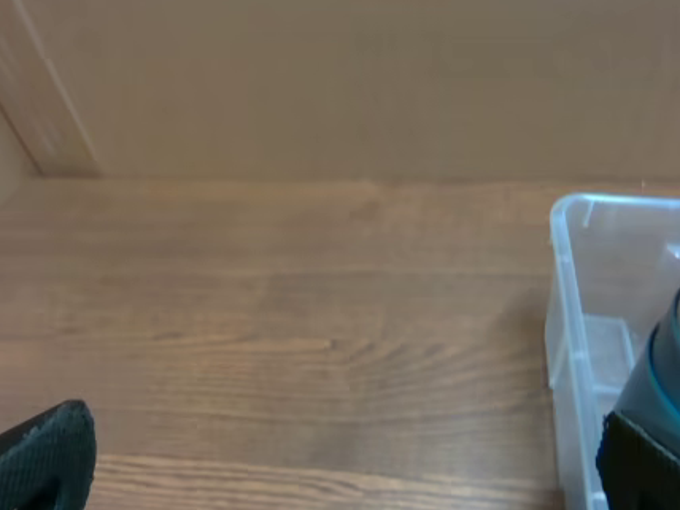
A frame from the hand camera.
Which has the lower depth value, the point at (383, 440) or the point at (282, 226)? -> The point at (383, 440).
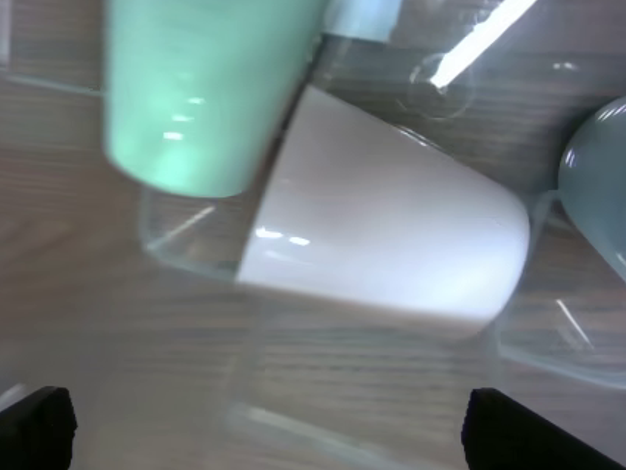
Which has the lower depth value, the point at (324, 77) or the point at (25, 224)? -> The point at (324, 77).
